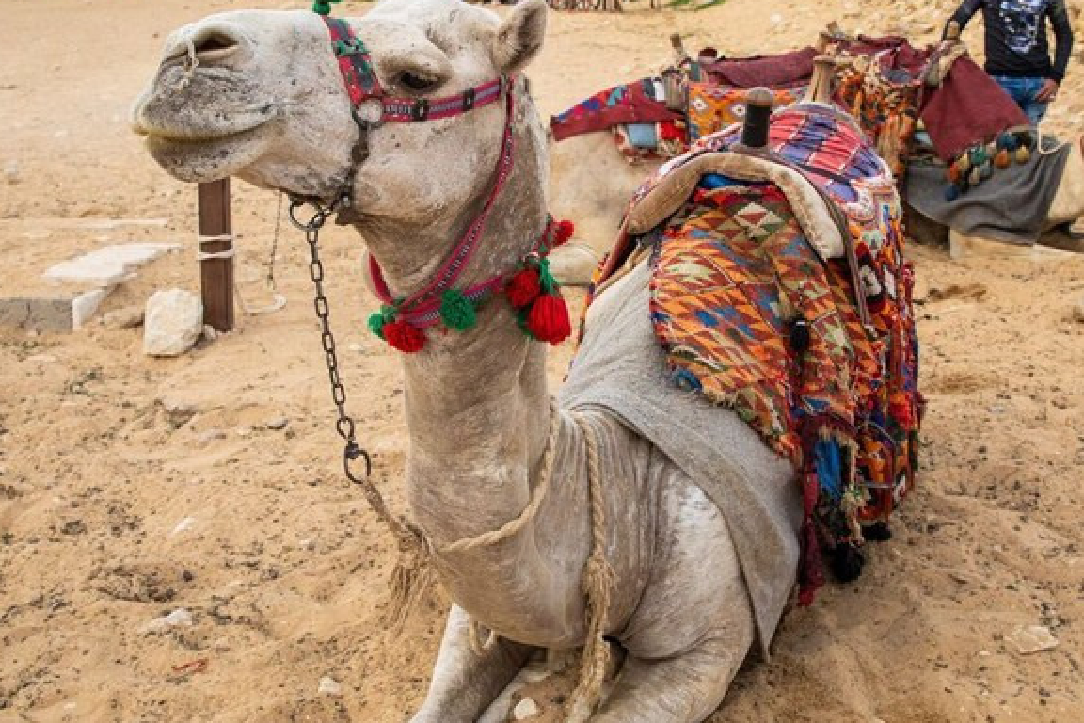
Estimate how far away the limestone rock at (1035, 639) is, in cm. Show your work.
Edge pixels: (1006, 644), (1055, 635)
True size ≈ 14.9 cm
Apparent size = √((1055 - 1006)² + (644 - 635)²) = 50 px
Focal length ≈ 1170 px
Depth = focal length · true size / apparent size = 1170 · 14.9 / 50 = 348.7 cm
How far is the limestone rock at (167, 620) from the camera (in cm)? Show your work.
Edge pixels: (142, 633), (192, 613)
True size ≈ 16.6 cm
Apparent size = √((192 - 142)² + (633 - 613)²) = 54 px
Depth = focal length · true size / apparent size = 1170 · 16.6 / 54 = 359.7 cm
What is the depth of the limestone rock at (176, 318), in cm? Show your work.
Edge pixels: (173, 288), (172, 356)
True size ≈ 34.0 cm
Apparent size = √((173 - 172)² + (356 - 288)²) = 68 px
Depth = focal length · true size / apparent size = 1170 · 34.0 / 68 = 585.0 cm
